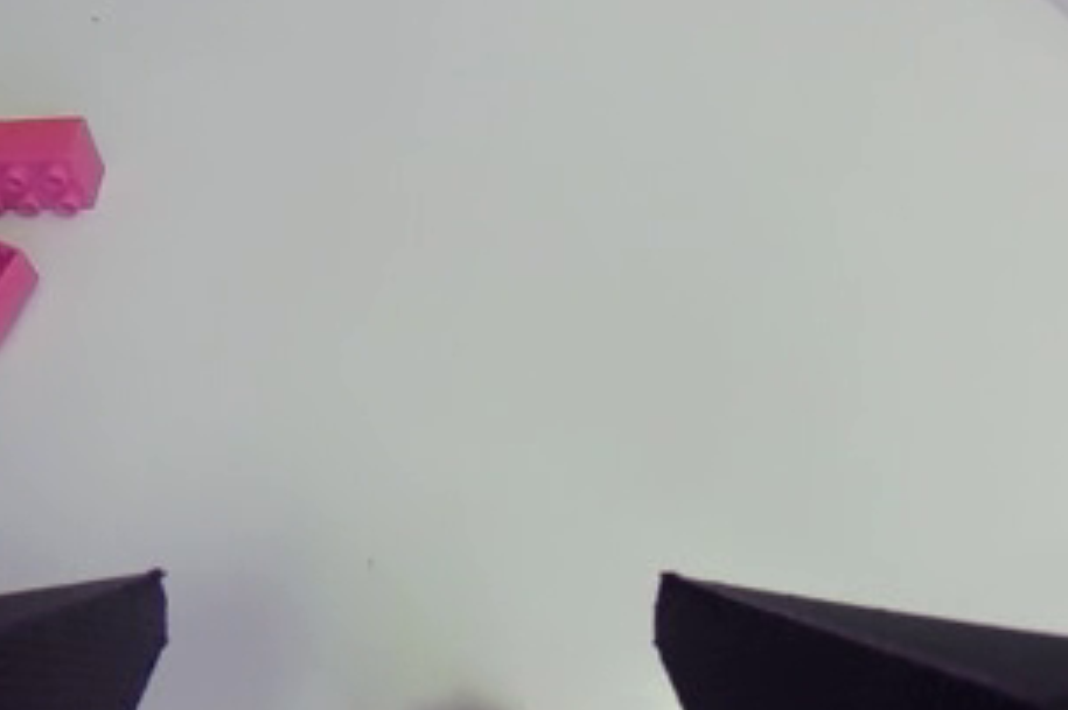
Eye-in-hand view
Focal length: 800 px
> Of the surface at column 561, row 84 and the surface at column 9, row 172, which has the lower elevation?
surface at column 561, row 84
